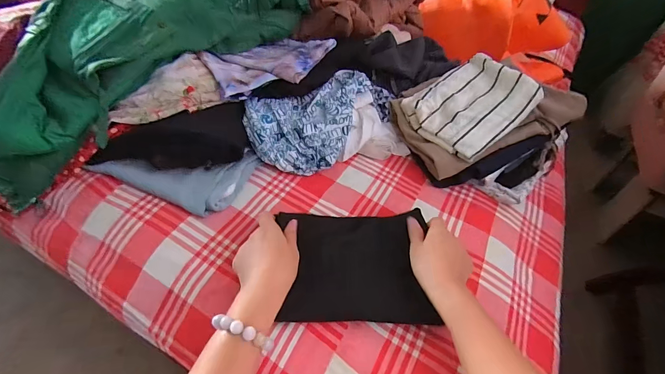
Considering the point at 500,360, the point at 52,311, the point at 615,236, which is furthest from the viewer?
the point at 615,236

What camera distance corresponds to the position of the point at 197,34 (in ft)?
1.95

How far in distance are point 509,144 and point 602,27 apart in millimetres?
1597

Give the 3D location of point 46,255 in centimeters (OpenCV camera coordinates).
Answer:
(-46.3, 11.1, 54.0)

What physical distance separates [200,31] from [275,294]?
0.48m

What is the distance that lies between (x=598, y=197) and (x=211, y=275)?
5.022 ft

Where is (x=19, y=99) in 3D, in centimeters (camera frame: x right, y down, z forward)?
(-45.4, -12.7, 48.5)

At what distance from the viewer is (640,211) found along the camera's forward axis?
1.17 metres

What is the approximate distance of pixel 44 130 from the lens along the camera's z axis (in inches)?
20.15

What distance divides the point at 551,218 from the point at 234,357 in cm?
63.1

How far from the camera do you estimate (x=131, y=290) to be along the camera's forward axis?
1.542 feet

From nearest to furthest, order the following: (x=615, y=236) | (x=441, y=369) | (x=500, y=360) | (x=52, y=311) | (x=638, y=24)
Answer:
(x=500, y=360)
(x=441, y=369)
(x=52, y=311)
(x=615, y=236)
(x=638, y=24)

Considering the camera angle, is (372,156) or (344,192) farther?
(372,156)

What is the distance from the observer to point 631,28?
61.52 inches

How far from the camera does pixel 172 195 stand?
1.714 feet

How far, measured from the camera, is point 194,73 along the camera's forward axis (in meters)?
0.59

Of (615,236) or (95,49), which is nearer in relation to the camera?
(95,49)

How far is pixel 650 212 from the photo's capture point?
1136 millimetres

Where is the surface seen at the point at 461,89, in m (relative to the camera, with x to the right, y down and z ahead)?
(0.255, -0.193, 0.661)

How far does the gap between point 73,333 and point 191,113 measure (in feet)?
2.19

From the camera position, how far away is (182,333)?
44.2 cm

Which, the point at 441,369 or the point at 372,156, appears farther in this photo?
the point at 372,156

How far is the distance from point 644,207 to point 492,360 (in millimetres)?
1236
